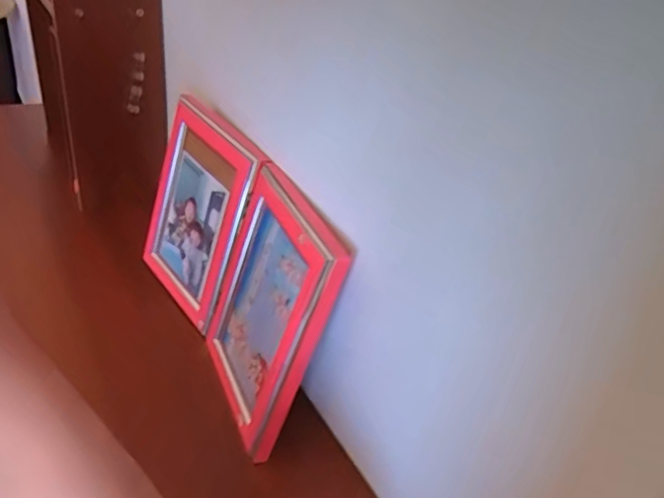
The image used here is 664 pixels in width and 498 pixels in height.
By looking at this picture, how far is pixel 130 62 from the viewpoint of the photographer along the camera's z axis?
67.6cm

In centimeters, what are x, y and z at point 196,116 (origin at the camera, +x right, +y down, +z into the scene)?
(-12.8, -12.5, 55.1)

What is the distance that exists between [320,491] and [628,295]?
27.5 cm

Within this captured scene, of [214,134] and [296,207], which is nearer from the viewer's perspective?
[296,207]

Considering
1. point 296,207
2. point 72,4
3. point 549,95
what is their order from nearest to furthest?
point 549,95, point 296,207, point 72,4

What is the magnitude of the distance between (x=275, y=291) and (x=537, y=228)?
211mm

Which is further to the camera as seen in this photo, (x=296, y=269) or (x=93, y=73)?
(x=93, y=73)

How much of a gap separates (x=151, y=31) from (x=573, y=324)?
55.4 cm

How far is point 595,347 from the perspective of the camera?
38.7 cm

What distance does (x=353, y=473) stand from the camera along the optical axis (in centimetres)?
48.0

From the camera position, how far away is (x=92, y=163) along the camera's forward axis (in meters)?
0.70

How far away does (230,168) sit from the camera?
52.5 centimetres

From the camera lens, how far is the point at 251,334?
495mm

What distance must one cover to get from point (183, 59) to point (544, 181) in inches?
23.84

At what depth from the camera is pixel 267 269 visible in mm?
474

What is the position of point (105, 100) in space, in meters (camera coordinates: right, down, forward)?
(-0.263, -0.172, 0.679)

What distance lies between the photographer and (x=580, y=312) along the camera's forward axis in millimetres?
371

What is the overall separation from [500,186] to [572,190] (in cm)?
4.2

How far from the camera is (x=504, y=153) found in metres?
0.26

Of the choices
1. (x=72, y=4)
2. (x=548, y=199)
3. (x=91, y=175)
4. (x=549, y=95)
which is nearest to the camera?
(x=549, y=95)

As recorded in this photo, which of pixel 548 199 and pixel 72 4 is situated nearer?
pixel 548 199

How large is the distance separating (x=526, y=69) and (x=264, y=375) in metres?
0.36

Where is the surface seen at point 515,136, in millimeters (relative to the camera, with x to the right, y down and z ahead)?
(75, -46, 239)
